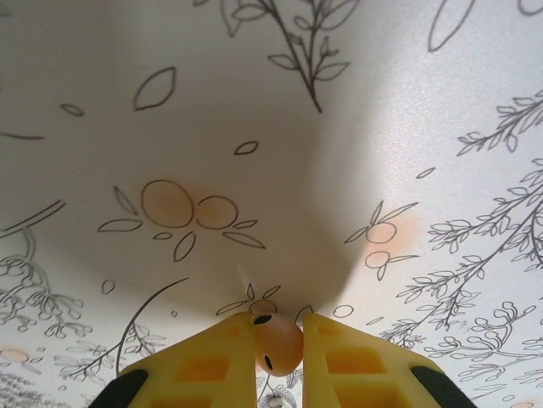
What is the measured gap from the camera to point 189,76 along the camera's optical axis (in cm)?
5.1

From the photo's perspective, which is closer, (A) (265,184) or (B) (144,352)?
(A) (265,184)

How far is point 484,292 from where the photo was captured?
0.289 ft

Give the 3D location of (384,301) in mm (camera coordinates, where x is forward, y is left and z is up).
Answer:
(91, -30, -27)

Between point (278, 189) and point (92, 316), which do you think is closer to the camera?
point (278, 189)

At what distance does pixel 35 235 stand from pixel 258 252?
0.05 m

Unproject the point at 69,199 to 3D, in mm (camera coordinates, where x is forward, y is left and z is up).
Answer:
(67, 42, 1)

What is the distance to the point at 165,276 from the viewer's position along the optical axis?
8.3cm

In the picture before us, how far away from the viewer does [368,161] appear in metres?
0.06

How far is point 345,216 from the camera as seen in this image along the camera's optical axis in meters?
0.07

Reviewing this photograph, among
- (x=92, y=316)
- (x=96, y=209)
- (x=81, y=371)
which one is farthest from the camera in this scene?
(x=81, y=371)

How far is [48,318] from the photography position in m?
0.10

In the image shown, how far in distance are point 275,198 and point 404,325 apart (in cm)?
6.3

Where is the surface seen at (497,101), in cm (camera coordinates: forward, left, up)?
(5.4, -3.7, 1.7)

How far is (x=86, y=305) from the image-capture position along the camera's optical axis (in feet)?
0.30

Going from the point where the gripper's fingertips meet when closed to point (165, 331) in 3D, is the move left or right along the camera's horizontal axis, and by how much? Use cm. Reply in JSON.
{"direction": "left", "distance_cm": 3.4}

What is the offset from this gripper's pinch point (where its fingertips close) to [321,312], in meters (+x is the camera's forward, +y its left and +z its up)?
(0.001, -0.012, 0.005)

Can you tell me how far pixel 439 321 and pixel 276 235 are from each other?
0.06 meters

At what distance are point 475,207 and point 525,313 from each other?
0.166 feet

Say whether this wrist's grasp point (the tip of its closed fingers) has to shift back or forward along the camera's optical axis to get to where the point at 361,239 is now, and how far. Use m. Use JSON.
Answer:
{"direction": "back", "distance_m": 0.019}

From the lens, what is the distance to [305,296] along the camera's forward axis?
0.292 feet

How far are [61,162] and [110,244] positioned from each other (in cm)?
2.2

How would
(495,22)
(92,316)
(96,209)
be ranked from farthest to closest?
(92,316), (96,209), (495,22)

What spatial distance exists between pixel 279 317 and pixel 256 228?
32 mm

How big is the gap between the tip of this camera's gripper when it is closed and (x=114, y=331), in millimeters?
51

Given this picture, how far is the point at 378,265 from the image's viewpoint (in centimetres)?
8.1

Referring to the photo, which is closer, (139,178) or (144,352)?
(139,178)
